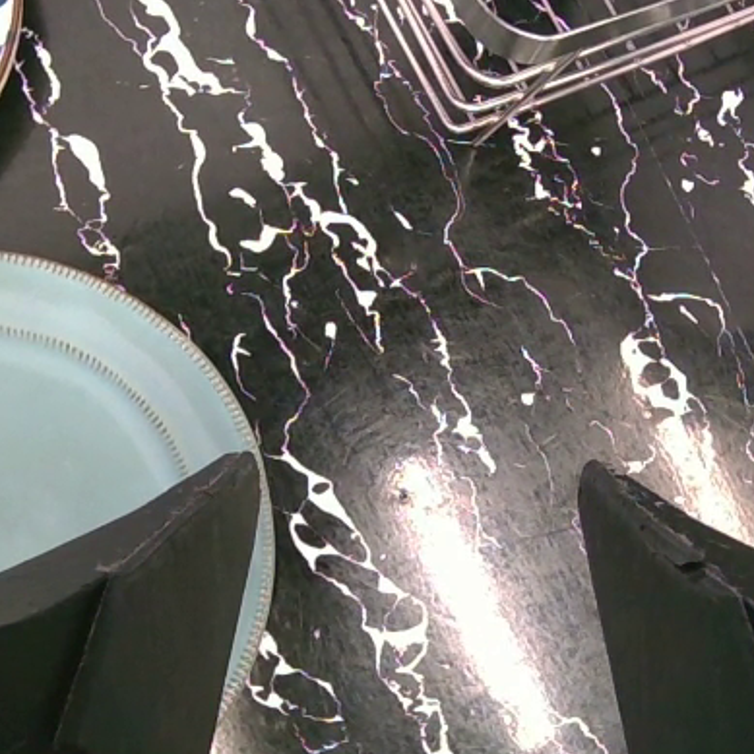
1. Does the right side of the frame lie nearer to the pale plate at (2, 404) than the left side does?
no
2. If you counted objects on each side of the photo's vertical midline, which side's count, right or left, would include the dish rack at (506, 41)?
right
